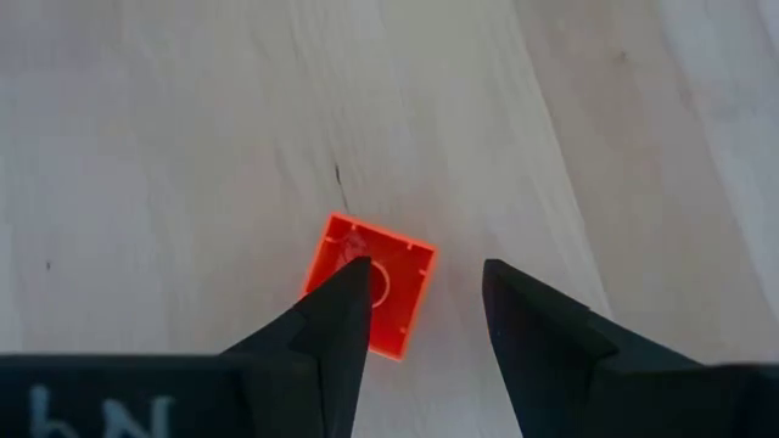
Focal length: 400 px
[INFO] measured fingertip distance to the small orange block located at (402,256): 1.5 centimetres
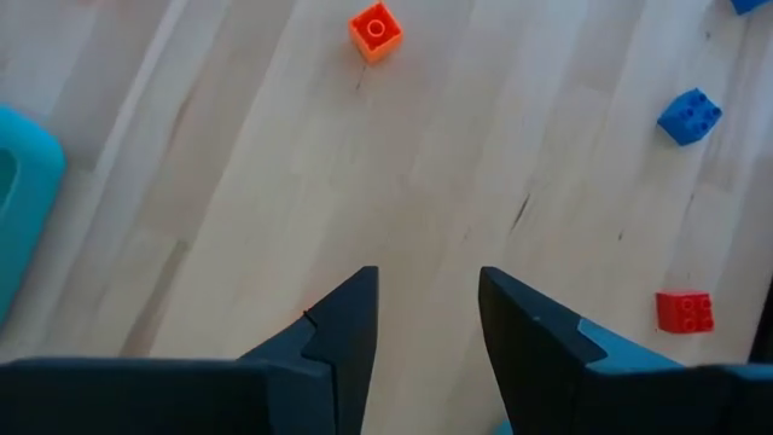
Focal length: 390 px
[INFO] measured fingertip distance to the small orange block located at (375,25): 26.9 centimetres
